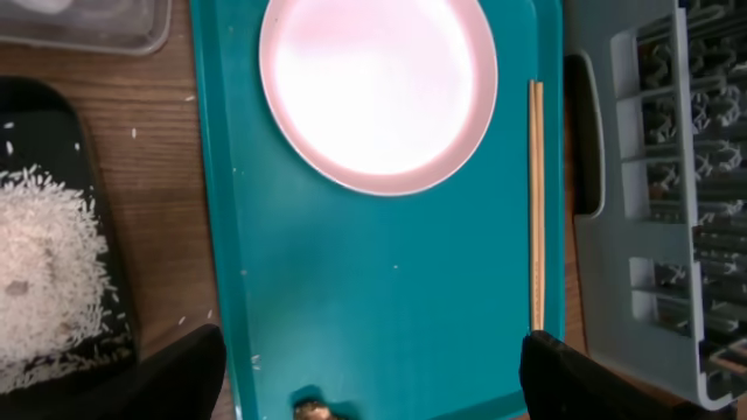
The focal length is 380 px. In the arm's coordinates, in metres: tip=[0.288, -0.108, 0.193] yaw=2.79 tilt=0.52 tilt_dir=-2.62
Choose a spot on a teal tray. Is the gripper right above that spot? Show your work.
Teal tray: at (375, 284)
Spot straight below the gripper: (280, 239)
Error right in the image ≈ 0.076 m
Error up in the image ≈ -0.039 m
Image right, in the arm's axes = (cos(yaw), sin(yaw)) = (cos(2.79), sin(2.79)) = (-0.939, 0.344)
Image up, in the arm's axes = (-sin(yaw), cos(yaw)) = (-0.344, -0.939)
Move = error right * image right + error up * image up = 0.076 * (-0.939, 0.344) + (-0.039) * (-0.344, -0.939) = (-0.058, 0.063) m
New position = tip + move = (0.288, -0.108) + (-0.058, 0.063) = (0.230, -0.045) m
Length of the move = sqrt((-0.058)^2 + 0.063^2) = 0.086 m
Lined up (within 0.02 m)? 0.086 >= 0.02, so no
